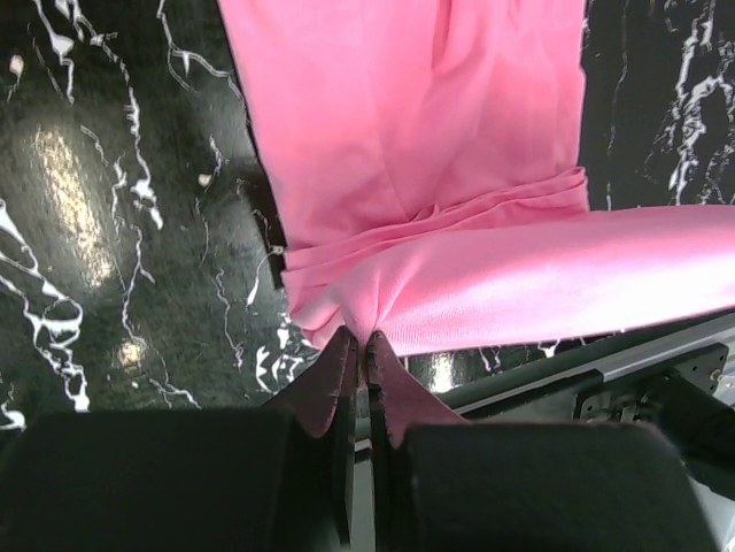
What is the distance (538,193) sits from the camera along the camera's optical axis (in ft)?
0.98

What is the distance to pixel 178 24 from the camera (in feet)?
0.69

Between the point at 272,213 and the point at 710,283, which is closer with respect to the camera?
the point at 710,283

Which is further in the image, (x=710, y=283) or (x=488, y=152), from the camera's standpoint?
(x=488, y=152)

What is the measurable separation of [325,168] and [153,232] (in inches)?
3.94

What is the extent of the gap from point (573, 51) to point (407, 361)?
23.8 cm

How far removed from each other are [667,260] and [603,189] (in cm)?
19.6

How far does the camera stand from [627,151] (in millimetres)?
336

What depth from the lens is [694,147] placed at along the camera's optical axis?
1.178 feet

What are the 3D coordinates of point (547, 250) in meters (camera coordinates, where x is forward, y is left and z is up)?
(0.161, -0.064, 0.011)

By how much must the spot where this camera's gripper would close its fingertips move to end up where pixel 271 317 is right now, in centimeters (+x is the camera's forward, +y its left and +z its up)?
(13.6, 6.0, -0.5)

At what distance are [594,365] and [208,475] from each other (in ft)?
1.54

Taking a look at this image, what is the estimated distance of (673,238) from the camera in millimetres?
172

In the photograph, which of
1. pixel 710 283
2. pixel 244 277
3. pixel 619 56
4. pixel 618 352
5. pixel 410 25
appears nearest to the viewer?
pixel 710 283

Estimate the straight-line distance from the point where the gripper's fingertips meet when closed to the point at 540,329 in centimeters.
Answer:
6.9

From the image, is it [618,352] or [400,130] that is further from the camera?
[618,352]

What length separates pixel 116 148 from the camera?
0.22 m

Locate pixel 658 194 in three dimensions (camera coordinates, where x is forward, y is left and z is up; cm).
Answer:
(36.5, -23.9, 7.0)

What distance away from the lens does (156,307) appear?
258 millimetres

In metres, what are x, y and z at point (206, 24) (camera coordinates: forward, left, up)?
(0.214, 0.079, 0.123)

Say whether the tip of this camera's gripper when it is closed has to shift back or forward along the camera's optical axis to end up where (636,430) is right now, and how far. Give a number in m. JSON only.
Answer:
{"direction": "back", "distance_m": 0.116}

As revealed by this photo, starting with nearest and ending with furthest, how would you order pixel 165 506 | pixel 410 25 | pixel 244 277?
pixel 165 506, pixel 410 25, pixel 244 277

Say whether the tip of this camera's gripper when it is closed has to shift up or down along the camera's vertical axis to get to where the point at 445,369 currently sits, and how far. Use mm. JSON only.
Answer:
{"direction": "down", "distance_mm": 52}

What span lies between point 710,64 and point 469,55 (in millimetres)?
217

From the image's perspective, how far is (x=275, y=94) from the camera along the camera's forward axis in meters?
0.23

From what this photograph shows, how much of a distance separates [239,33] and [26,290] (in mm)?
171

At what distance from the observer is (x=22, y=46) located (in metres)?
0.19
